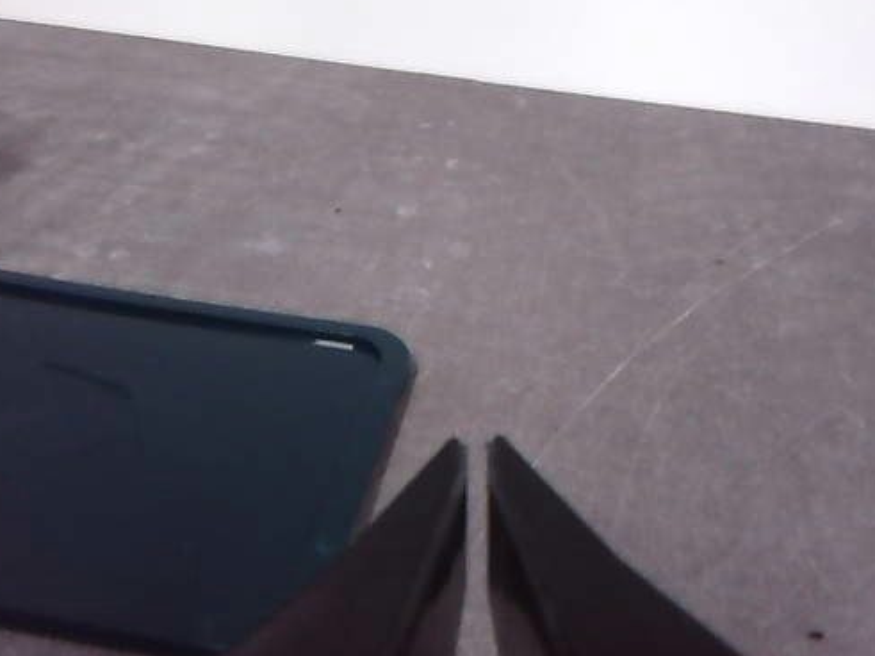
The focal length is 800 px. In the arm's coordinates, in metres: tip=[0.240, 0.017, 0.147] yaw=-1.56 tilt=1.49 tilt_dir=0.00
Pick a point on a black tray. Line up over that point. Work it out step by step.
Black tray: pixel (104, 451)
Where the gripper would land: below the image
Error right in the image: about -0.128 m
Error up in the image: about 0.135 m
Image right, in the arm's axes = (cos(yaw), sin(yaw)) = (cos(-1.56), sin(-1.56)) = (0.011, -1.000)
Image up, in the arm's axes = (-sin(yaw), cos(yaw)) = (1.000, 0.011)
Move = error right * image right + error up * image up = -0.128 * (0.011, -1.000) + 0.135 * (1.000, 0.011) = (0.134, 0.129) m
Goal = tip + move = (0.240, 0.017) + (0.134, 0.129) = (0.374, 0.146) m
Distance to move = sqrt(0.134^2 + 0.129^2) = 0.186 m
Lined up before the move (within 0.02 m)? 0.186 >= 0.02, so no
